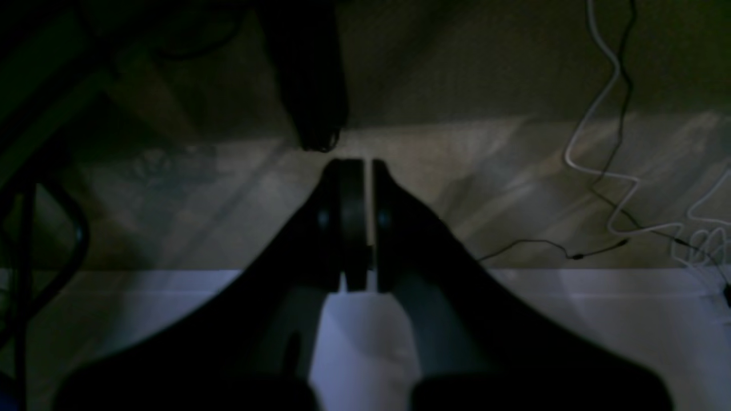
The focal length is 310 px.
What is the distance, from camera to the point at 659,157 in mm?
721

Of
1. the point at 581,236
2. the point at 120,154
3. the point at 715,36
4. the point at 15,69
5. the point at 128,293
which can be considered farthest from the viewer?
the point at 128,293

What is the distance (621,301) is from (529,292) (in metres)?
0.289

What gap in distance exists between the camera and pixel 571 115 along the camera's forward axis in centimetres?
65.6

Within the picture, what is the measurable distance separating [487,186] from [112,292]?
4.655 ft

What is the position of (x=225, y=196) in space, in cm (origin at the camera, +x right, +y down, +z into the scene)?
(-40.2, -2.9, 89.7)

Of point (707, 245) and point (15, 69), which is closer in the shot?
point (15, 69)

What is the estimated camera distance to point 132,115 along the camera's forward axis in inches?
27.80

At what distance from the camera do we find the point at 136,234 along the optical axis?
106.3 cm

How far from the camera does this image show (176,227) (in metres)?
1.023

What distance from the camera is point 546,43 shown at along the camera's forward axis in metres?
0.556

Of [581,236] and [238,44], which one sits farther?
[581,236]

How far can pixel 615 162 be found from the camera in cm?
73.9

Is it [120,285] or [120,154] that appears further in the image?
[120,285]

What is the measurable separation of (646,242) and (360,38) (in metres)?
1.052

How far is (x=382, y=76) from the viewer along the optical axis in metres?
0.618

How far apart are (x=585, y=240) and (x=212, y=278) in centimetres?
131.4

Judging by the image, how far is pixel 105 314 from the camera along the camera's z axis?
1169mm

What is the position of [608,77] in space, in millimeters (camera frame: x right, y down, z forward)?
(464, -245, 593)

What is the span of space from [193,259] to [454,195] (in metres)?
0.969

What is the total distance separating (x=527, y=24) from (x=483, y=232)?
590 millimetres

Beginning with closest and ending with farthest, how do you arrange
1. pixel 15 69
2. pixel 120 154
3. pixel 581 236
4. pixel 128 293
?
pixel 15 69
pixel 120 154
pixel 581 236
pixel 128 293

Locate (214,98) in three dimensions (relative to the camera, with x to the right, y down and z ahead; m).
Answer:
(-0.325, -0.231, 0.670)
